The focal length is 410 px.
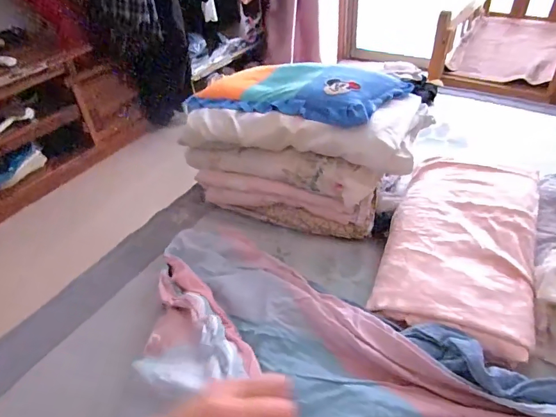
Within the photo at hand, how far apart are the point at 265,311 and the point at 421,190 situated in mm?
472

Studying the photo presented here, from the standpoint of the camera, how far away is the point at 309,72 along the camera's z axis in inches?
42.07

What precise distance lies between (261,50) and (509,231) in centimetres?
227.6

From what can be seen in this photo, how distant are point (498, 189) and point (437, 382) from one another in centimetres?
51.2

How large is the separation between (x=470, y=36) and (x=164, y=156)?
175.5cm

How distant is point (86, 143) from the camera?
205.1 centimetres

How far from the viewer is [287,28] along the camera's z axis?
101.96 inches

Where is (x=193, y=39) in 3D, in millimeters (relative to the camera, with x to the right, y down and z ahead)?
(-442, -881, 2170)

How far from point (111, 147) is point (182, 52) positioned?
2.024 feet

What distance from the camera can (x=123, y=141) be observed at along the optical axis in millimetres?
2163

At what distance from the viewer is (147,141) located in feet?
7.395

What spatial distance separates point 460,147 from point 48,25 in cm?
193.8

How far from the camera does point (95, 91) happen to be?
77.80 inches

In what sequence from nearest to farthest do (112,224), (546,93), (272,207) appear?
(272,207) → (546,93) → (112,224)

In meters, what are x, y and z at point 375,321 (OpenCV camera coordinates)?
(0.172, 0.200, 0.719)

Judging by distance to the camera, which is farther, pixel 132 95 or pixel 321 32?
pixel 321 32

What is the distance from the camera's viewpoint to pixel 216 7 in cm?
216.5

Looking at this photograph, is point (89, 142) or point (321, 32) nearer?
point (89, 142)

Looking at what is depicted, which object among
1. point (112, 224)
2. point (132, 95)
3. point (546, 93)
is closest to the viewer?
point (546, 93)

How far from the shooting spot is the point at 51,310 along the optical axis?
87.0 cm

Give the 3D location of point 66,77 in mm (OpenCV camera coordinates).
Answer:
(-945, -586, 1864)

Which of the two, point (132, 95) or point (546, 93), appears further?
point (132, 95)

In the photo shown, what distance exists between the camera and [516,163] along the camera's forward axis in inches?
47.11
